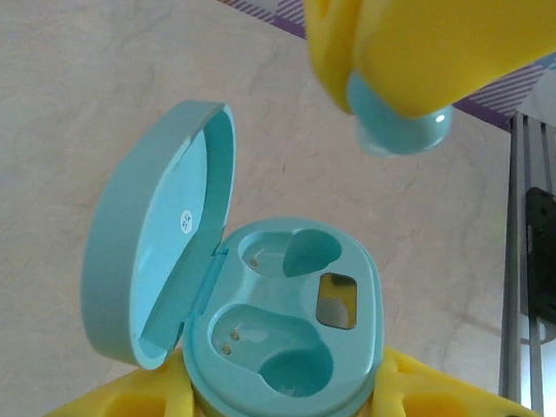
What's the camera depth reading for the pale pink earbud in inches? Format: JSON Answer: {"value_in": null}
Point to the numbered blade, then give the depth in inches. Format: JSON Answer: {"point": null, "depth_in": null}
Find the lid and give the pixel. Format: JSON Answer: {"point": [148, 273]}
